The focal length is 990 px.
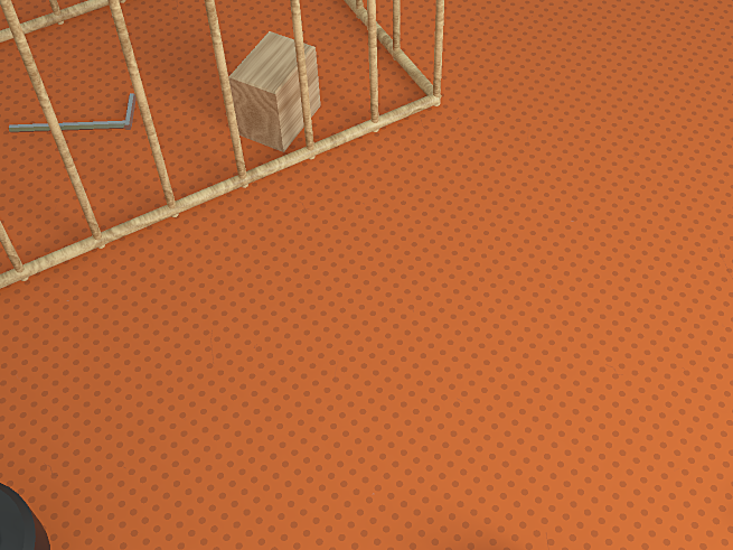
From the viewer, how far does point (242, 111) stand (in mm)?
671

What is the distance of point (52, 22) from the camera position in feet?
2.507

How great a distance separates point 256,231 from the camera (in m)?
0.643

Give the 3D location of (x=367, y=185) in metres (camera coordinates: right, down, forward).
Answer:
(0.001, -0.060, 0.664)

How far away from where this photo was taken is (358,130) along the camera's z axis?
68.3 cm

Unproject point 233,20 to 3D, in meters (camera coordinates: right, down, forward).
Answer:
(-0.103, -0.196, 0.768)

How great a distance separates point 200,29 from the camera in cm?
76.3

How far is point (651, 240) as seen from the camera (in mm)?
630

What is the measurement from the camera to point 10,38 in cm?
75.7

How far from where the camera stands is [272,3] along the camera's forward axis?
2.557 ft

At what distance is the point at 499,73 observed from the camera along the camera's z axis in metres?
0.726

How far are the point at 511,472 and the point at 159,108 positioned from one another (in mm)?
365

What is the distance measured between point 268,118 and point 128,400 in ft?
0.690

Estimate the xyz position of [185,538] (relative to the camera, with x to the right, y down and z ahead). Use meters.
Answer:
(-0.095, 0.137, 0.522)

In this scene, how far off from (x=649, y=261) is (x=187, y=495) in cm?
31.4

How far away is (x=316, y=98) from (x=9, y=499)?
0.338 metres
